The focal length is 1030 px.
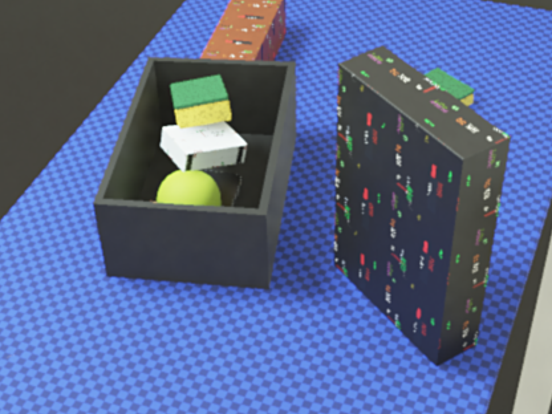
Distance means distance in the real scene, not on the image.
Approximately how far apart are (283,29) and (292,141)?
29.0cm

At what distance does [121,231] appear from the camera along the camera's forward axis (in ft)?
3.886

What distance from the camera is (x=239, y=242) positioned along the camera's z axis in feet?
3.845

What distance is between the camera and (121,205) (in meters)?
1.157

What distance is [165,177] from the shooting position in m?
1.373

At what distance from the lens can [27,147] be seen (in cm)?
261.0

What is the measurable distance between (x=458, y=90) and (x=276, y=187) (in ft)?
1.226

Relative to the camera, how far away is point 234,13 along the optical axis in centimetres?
154.3

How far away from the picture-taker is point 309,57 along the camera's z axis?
5.181 ft

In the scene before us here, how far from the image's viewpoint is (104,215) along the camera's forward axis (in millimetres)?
1171

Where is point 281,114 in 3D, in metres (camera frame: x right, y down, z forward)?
(0.007, -0.114, 1.275)

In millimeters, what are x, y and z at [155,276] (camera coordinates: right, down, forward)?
(-145, 84, 1229)

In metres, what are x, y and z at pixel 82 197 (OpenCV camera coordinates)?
(-0.257, -0.013, 1.352)

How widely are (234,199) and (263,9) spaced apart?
1.196 feet

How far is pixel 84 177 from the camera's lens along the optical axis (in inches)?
54.42

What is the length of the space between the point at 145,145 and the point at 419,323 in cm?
45.4
